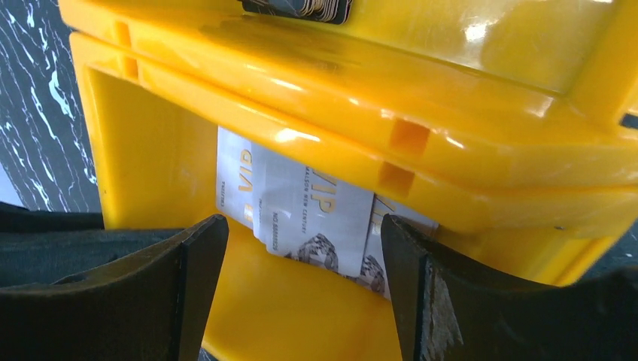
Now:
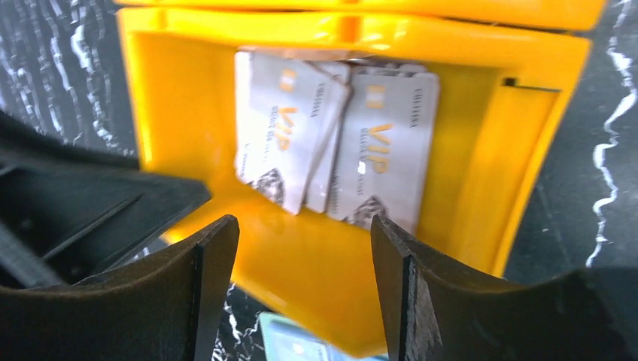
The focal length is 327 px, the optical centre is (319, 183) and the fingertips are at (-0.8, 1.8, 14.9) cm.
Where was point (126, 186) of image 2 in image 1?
[96, 250]
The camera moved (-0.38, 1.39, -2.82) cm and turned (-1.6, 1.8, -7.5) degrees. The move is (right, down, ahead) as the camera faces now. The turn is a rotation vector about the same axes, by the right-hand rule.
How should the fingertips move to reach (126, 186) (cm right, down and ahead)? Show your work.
In image 1: (96, 250)
Lens distortion: small
With the camera's turn undone = (96, 250) rotated by (1.6, -1.8, 7.5) degrees = (75, 211)
Shift in x = 75 − 126 = -51 px
Pixels from centre = 75 − 319 = -244 px
Depth = (focal length × move right − pixels from centre × move ahead) / shift = (327 × (-0.38) − (-244) × (-2.82)) / (-51) = (-124.26 − 688.08) / (-51) = -812.34 / (-51) = 15.9 cm
Right of the camera = (x − centre x) × depth / focal length = (126 − 319) × 15.9 / 327 = -9.4 cm
Down from the camera = (y − centre y) × depth / focal length = (186 − 183) × 15.9 / 327 = 0.1 cm
From the fingertips = (right, down, depth) − fingertips = (-9.4, 0.1, 15.9) − (-0.8, 1.8, 14.9) = (-8.6, -1.7, 1.0) cm
Between the fingers? no
